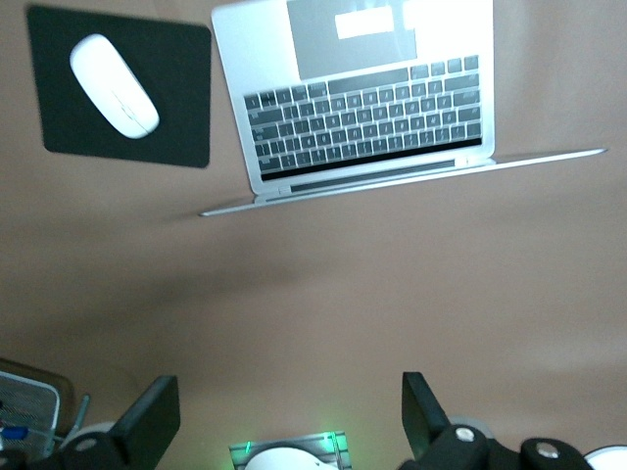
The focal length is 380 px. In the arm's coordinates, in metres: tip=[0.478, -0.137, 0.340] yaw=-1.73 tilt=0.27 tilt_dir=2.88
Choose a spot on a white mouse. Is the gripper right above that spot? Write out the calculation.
White mouse: pixel (103, 73)
Going straight down, the gripper lands at: (315, 195)
Error right in the picture: about -0.234 m
Error up in the picture: about 0.149 m
Picture right, in the arm's axes = (cos(yaw), sin(yaw)) = (cos(-1.73), sin(-1.73)) = (-0.159, -0.987)
Picture up, in the arm's axes = (-sin(yaw), cos(yaw)) = (0.987, -0.159)
Move = error right * picture right + error up * picture up = -0.234 * (-0.159, -0.987) + 0.149 * (0.987, -0.159) = (0.184, 0.207) m
Target = tip + move = (0.478, -0.137) + (0.184, 0.207) = (0.662, 0.070) m
Distance to move = sqrt(0.184^2 + 0.207^2) = 0.277 m
Lined up (within 0.02 m)? 0.277 >= 0.02, so no
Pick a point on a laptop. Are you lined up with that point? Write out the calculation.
Laptop: pixel (356, 93)
Going straight down, the gripper lands at: (315, 195)
Error right in the picture: about 0.051 m
Error up in the picture: about 0.121 m
Picture right, in the arm's axes = (cos(yaw), sin(yaw)) = (cos(-1.73), sin(-1.73)) = (-0.159, -0.987)
Picture up, in the arm's axes = (-sin(yaw), cos(yaw)) = (0.987, -0.159)
Move = error right * picture right + error up * picture up = 0.051 * (-0.159, -0.987) + 0.121 * (0.987, -0.159) = (0.111, -0.070) m
Target = tip + move = (0.478, -0.137) + (0.111, -0.070) = (0.589, -0.207) m
Distance to move = sqrt(0.111^2 + (-0.070)^2) = 0.131 m
Lined up (within 0.02 m)? 0.131 >= 0.02, so no
